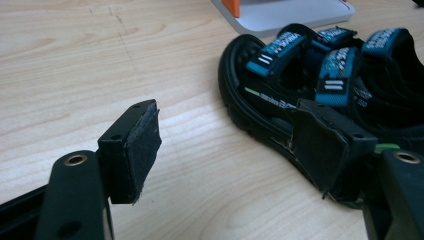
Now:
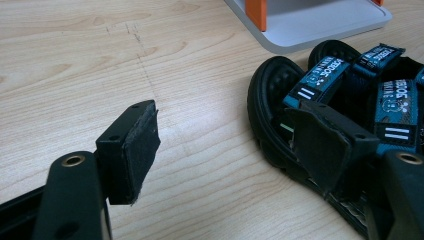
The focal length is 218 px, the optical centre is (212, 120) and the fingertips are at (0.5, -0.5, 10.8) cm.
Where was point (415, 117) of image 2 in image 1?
[349, 72]
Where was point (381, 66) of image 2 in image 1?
[334, 41]
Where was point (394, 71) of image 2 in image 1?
[344, 45]
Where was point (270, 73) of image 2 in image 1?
[238, 48]
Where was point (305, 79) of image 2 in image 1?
[265, 48]
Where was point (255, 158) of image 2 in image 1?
[224, 123]
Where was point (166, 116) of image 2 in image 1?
[144, 86]
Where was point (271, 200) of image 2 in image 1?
[237, 157]
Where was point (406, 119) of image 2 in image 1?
[342, 74]
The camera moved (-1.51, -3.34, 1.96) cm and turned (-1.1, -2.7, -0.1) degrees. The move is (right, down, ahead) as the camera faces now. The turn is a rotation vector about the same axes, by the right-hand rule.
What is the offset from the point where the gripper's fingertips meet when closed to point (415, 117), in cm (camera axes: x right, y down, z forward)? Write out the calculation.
Same point in image 1: (349, 72)
Lens distortion: small
Without the rotation = (349, 72) rotated by (1.1, 2.7, 0.1) degrees = (365, 66)
Shift in y = 66 - 117 = -51 px
Pixels from centre = 66 - 120 = -54 px
Depth = (focal length * move down - pixels from centre * move ahead) / shift = (218 * (-3.34) - (-54) * 1.96) / (-51) = (-728.12 - (-105.84)) / (-51) = -622.28 / (-51) = 12.2 cm
Right of the camera = (x - centre x) * depth / focal length = (415 - 212) * 12.2 / 218 = 11.4 cm
Down from the camera = (y - centre y) * depth / focal length = (117 - 120) * 12.2 / 218 = -0.2 cm
Offset = (right, down, depth) - fingertips = (11.4, -0.2, 12.2) - (0.5, -0.5, 10.8) = (10.9, 0.3, 1.4) cm
Is that point where the fingertips would close? no
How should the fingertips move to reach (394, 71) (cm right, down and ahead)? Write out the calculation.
Same point in image 1: (344, 45)
Lens distortion: small
Without the rotation = (344, 45) rotated by (1.1, 2.7, 0.1) degrees = (360, 38)
Shift in x = 360 - 394 = -34 px
Pixels from centre = 360 - 212 = 148 px
Depth = (focal length * move right - pixels from centre * move ahead) / shift = (218 * (-1.51) - 148 * 1.96) / (-34) = (-329.18 - 290.08) / (-34) = -619.26 / (-34) = 18.2 cm
Right of the camera ≈ 15.4 cm
Down from the camera ≈ -4.1 cm
Offset = (right, down, depth) - fingertips = (15.4, -4.1, 18.2) - (0.5, -0.5, 10.8) = (14.9, -3.6, 7.4) cm
Is that point where the fingertips would close? no
